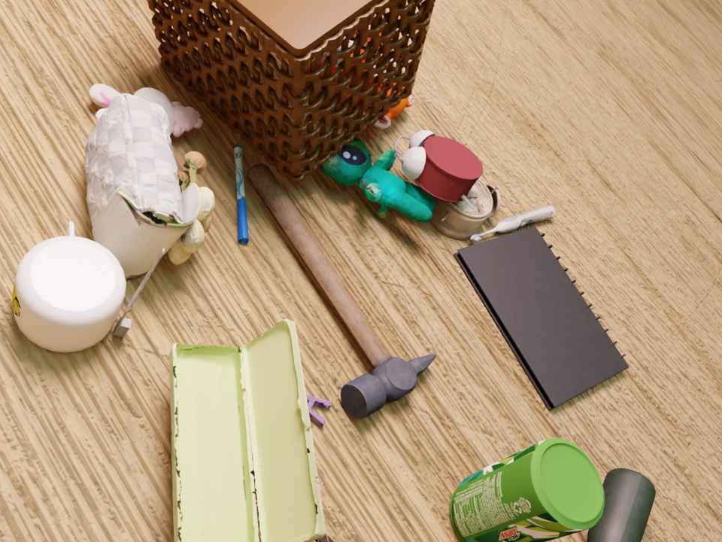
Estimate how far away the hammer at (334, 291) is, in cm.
78.7
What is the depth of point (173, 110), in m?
0.78
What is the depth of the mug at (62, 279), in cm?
63.4
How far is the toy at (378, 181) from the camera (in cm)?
87.4
